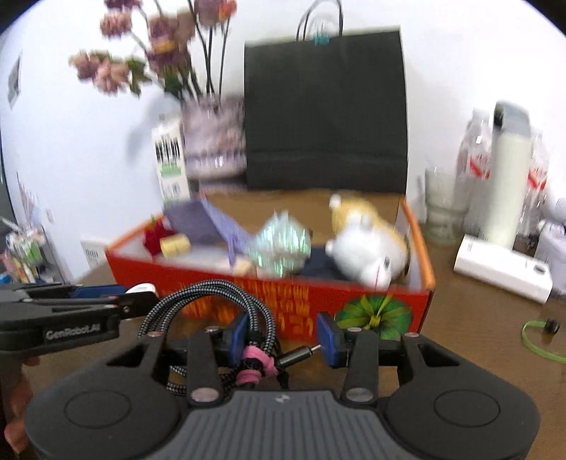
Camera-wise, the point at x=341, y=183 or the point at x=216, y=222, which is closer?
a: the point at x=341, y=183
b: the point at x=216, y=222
b

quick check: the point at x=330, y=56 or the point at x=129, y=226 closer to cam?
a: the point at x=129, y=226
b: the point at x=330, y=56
b

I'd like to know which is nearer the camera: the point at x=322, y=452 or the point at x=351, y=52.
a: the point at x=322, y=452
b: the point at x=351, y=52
a

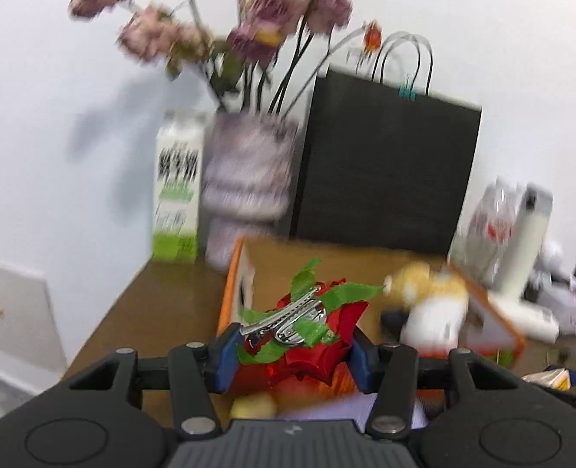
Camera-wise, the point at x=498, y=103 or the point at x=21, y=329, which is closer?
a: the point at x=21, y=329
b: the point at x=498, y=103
b

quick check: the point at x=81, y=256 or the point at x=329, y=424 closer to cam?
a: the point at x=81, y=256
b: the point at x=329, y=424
b

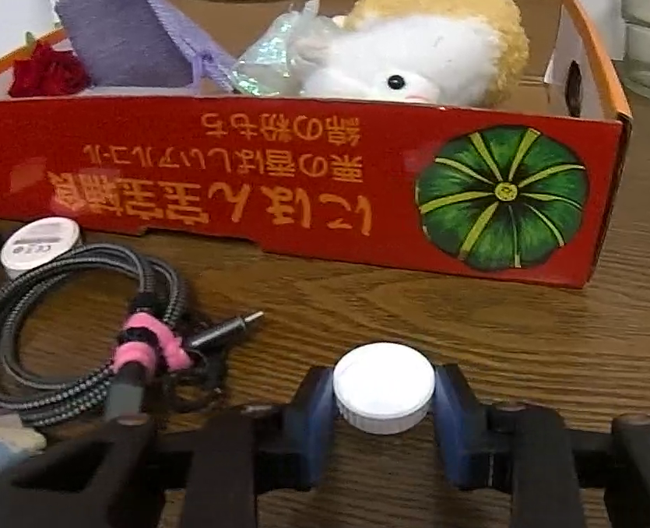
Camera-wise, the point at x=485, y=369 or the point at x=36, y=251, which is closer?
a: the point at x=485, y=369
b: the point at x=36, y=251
a

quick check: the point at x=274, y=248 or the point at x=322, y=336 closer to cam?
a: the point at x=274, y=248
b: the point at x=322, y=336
b

